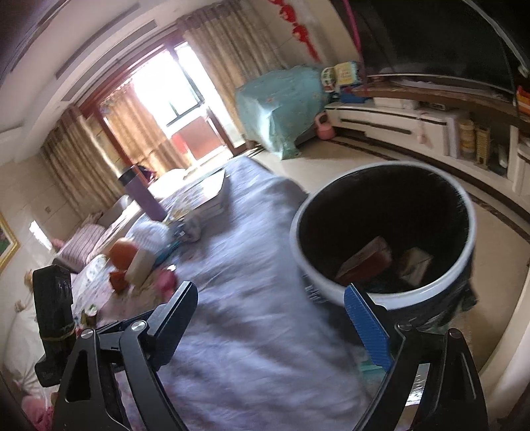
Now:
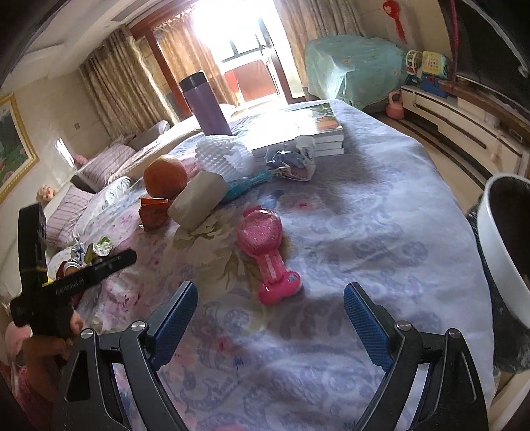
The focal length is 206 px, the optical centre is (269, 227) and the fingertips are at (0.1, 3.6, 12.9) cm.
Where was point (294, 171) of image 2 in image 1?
[188, 236]
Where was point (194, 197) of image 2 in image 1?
[136, 267]
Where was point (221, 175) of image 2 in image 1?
[149, 250]
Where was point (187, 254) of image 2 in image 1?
[138, 301]
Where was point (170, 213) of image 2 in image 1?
[126, 279]
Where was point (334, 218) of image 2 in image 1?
[201, 262]
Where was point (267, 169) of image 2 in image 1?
[175, 238]
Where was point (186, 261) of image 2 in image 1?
[137, 305]
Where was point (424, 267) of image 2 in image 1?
[237, 279]
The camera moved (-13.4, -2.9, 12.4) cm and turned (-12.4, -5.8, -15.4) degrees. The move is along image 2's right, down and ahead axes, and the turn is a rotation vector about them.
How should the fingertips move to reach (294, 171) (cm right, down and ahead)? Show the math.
Same point in image 1: (188, 236)
Lens distortion: too large to triangulate
Depth by eye ≈ 24.2 cm
Right of the camera ≈ 3.1 cm
Down from the camera ≈ -6.8 cm
Offset = (right, down, depth) − fingertips = (3.1, -6.8, 24.2) − (0.1, 3.6, 12.9) = (3.0, -10.4, 11.3) cm
Between the fingers? no
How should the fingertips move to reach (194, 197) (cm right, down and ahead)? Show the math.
Same point in image 1: (136, 267)
Lens distortion: too large to triangulate
Depth by eye ≈ 23.9 cm
Right of the camera ≈ -9.2 cm
Down from the camera ≈ -3.7 cm
Offset = (right, down, depth) − fingertips = (-9.2, -3.7, 23.9) − (0.1, 3.6, 12.9) = (-9.3, -7.3, 11.0) cm
Between the fingers? no
